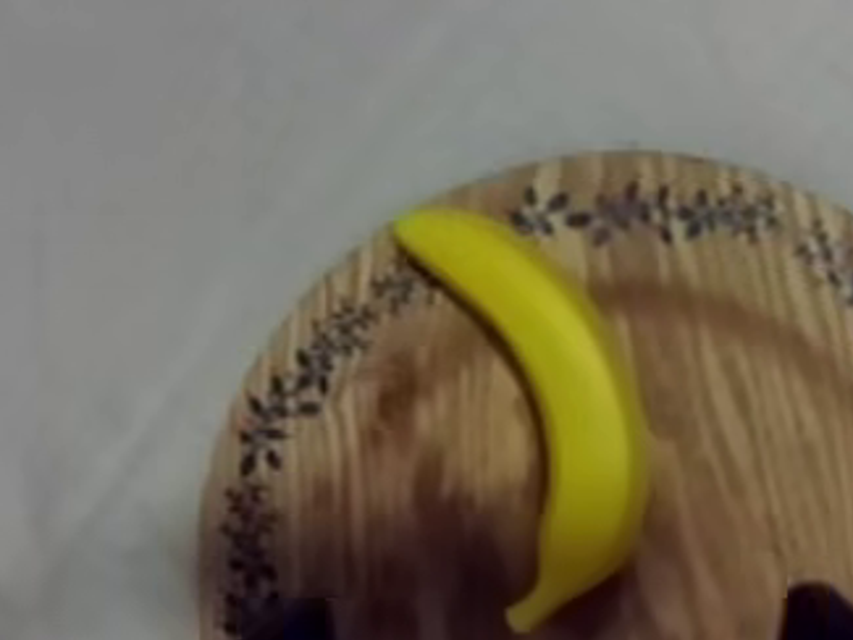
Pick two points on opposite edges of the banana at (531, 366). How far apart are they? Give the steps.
True size ≈ 14.0 cm
Endpoints: (488, 219), (594, 582)
Size in pixels = √((594 - 488)² + (582 - 219)²) = 378 px
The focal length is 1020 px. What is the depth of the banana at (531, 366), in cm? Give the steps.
Distance = focal length · true size / size in pixels = 1020 · 14.0 / 378 = 37.8 cm
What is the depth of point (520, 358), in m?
0.373
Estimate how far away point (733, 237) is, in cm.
37.9
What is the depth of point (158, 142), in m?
0.423
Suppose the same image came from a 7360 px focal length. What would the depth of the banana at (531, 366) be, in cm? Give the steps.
Distance = focal length · true size / size in pixels = 7360 · 14.0 / 378 = 272.6 cm
